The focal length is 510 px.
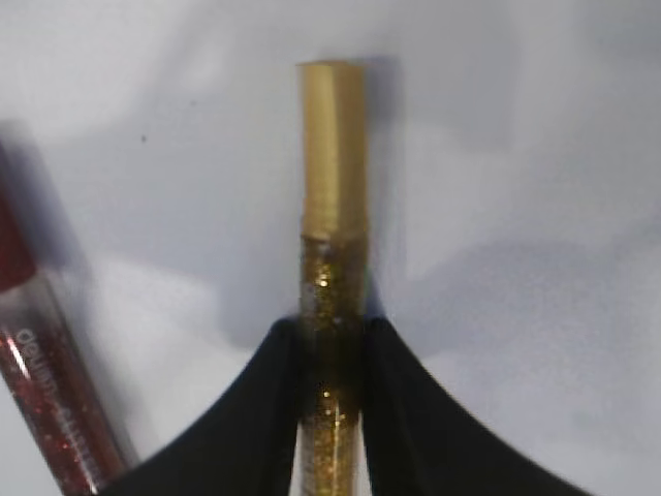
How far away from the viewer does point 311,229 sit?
0.099 meters

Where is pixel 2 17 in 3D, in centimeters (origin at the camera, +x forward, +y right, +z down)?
(9.2, -6.0, -3.8)

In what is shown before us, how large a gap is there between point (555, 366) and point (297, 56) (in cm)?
9.1

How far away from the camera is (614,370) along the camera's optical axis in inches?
4.75

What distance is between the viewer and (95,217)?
0.347ft

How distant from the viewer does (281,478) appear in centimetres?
9.0

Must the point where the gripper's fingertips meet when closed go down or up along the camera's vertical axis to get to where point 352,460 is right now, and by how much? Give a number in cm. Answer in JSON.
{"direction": "down", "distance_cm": 2.7}

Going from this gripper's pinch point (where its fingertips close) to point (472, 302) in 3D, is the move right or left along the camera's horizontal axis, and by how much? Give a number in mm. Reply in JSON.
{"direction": "right", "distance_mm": 32}

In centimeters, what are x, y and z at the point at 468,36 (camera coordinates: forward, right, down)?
(9.4, 2.5, -3.5)

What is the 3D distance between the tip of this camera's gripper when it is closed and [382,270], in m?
0.023

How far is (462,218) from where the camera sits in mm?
107

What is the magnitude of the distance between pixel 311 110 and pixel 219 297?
4.7 centimetres

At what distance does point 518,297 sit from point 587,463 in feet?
0.177

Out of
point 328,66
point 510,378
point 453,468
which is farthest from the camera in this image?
point 510,378

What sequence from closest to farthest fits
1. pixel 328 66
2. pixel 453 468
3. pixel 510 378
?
pixel 453 468 → pixel 328 66 → pixel 510 378

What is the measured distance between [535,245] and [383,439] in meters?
0.051

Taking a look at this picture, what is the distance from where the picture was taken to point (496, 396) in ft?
0.404

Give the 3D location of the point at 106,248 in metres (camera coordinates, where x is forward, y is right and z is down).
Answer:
(0.108, -0.048, 0.004)

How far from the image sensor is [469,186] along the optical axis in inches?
4.10

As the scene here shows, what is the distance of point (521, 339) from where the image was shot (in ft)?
0.385

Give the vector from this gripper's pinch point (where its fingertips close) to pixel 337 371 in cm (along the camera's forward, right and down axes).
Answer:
(-1.5, 0.2, 0.4)

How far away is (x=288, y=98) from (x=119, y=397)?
3.22 inches

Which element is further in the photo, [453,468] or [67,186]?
[67,186]

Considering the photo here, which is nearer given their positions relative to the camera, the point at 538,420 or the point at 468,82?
the point at 468,82

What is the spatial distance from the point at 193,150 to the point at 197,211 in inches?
0.50

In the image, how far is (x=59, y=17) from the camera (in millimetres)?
92

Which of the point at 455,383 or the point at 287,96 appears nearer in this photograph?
the point at 287,96
